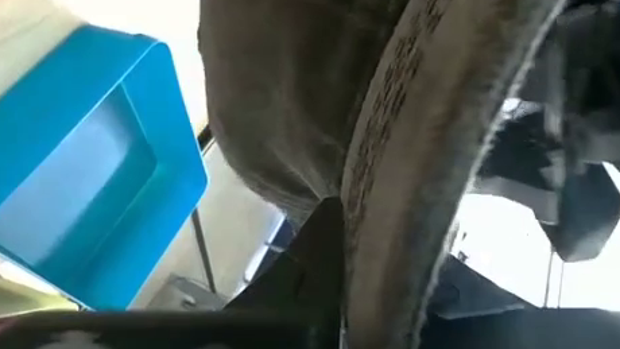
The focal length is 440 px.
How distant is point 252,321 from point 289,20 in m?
0.094

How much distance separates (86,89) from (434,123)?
29.0 centimetres

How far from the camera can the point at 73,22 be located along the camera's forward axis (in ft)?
1.074

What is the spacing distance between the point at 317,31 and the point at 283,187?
0.051 metres

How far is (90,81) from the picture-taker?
299mm

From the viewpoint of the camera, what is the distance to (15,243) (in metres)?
0.367

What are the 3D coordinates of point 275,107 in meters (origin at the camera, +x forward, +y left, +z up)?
(0.126, 0.010, 0.020)

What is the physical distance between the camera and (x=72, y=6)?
12.58 inches

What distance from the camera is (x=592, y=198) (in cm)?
19.3

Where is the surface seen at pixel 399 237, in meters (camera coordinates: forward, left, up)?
(0.065, -0.013, -0.009)

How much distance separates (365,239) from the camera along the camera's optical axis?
0.238 ft

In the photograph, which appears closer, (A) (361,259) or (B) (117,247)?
(A) (361,259)

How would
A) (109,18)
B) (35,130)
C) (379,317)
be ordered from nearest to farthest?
(379,317), (35,130), (109,18)

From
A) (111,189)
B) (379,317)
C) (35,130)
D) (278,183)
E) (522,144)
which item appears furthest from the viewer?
(111,189)

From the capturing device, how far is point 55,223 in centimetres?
40.6

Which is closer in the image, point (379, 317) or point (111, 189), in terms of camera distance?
point (379, 317)

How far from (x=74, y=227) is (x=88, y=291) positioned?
7.6cm

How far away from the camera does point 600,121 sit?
0.157 metres

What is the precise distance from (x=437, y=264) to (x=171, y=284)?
11.245ft

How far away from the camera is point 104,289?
1.526 ft

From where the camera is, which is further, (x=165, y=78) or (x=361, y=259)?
(x=165, y=78)

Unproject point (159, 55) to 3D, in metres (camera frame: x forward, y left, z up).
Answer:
(0.349, 0.120, 0.095)

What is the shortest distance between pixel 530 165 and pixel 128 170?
41.4 centimetres
